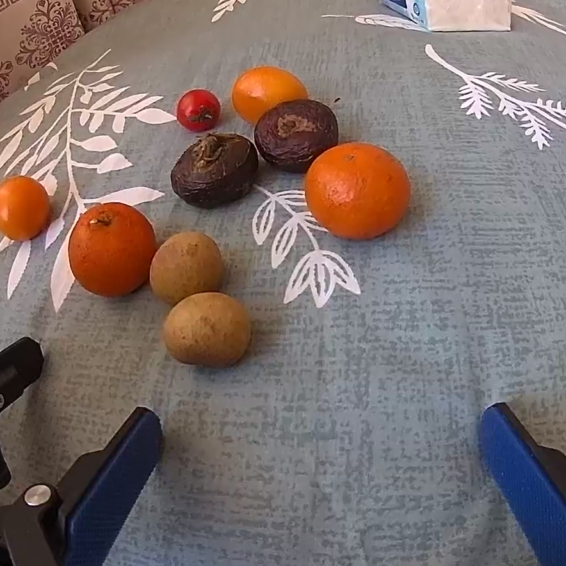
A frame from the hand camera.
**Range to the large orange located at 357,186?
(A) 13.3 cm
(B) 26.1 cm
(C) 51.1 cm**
A

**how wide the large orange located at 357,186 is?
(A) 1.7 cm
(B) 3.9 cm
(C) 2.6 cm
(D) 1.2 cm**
B

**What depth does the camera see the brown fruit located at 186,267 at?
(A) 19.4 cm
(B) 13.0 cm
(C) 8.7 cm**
B

